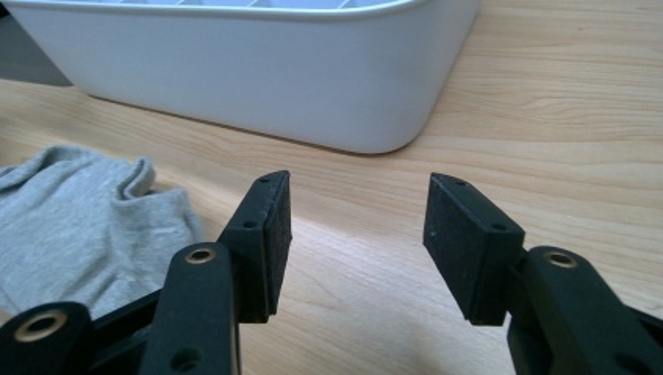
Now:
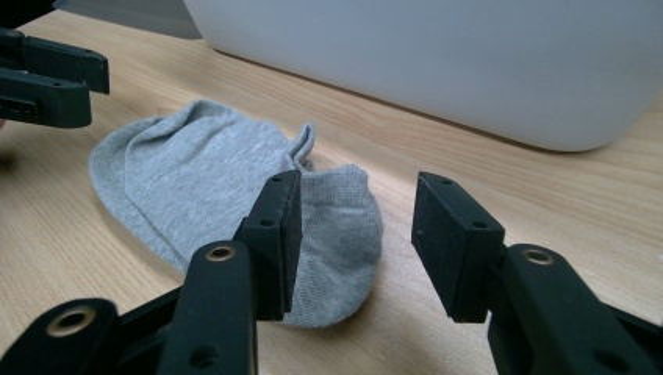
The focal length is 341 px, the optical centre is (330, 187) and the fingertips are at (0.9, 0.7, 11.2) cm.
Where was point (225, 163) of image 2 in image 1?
[73, 203]
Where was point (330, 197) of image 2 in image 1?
[147, 221]
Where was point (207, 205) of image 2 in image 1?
[45, 246]
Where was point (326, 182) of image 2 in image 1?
[141, 207]
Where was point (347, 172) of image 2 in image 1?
[159, 196]
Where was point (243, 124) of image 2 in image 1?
[99, 163]
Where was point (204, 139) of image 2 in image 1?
[55, 183]
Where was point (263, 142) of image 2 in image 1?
[111, 179]
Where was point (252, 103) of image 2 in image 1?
[117, 143]
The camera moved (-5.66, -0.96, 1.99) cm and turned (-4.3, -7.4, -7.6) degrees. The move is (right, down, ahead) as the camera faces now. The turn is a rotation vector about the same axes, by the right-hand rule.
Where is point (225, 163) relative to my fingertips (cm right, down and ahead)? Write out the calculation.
Match in image 1: (73, 203)
Lens distortion: small
Corrected for the turn = (73, 203) rotated by (4.3, 7.4, 7.6) degrees = (137, 149)
Shift in x = 137 - 225 = -88 px
Pixels from centre = 137 - 330 = -193 px
Depth = (focal length · move right - pixels from centre · move ahead) / shift = (341 · (-5.66) - (-193) · 1.99) / (-88) = (-1930.06 - (-384.07)) / (-88) = -1545.99 / (-88) = 17.6 cm
Right of the camera = (x - centre x) · depth / focal length = (225 - 330) · 17.6 / 341 = -5.4 cm
Down from the camera = (y - centre y) · depth / focal length = (163 - 187) · 17.6 / 341 = -1.2 cm
From the fingertips = (right, down, depth) - fingertips = (-5.4, -1.2, 17.6) - (0.9, 0.7, 11.2) = (-6.3, -1.9, 6.4) cm
Is that point where the fingertips would close? no
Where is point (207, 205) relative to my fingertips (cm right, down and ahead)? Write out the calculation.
Match in image 1: (45, 246)
Lens distortion: small
Corrected for the turn = (45, 246) rotated by (4.3, 7.4, 7.6) degrees = (111, 184)
Shift in x = 111 - 207 = -96 px
Pixels from centre = 111 - 330 = -219 px
Depth = (focal length · move right - pixels from centre · move ahead) / shift = (341 · (-5.66) - (-219) · 1.99) / (-96) = (-1930.06 - (-435.81)) / (-96) = -1494.25 / (-96) = 15.6 cm
Right of the camera = (x - centre x) · depth / focal length = (207 - 330) · 15.6 / 341 = -5.6 cm
Down from the camera = (y - centre y) · depth / focal length = (205 - 187) · 15.6 / 341 = 0.8 cm
From the fingertips = (right, down, depth) - fingertips = (-5.6, 0.8, 15.6) - (0.9, 0.7, 11.2) = (-6.5, 0.1, 4.4) cm
Is that point where the fingertips would close? no
